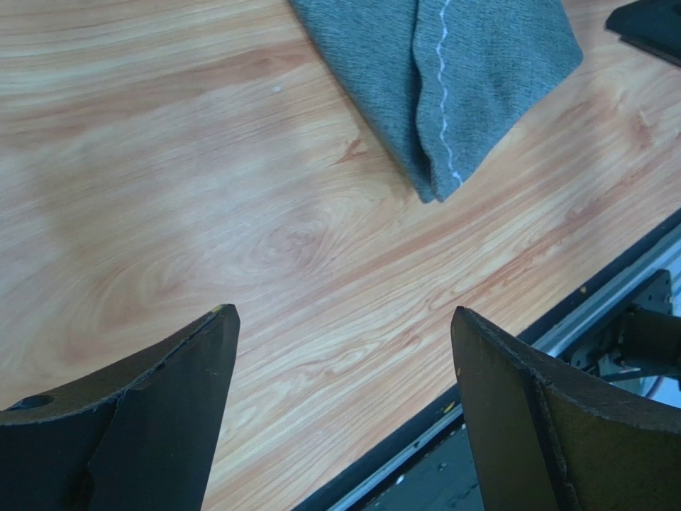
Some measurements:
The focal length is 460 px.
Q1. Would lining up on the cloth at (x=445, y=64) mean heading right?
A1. Yes.

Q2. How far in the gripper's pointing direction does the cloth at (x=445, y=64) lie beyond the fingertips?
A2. Approx. 21.3 cm.

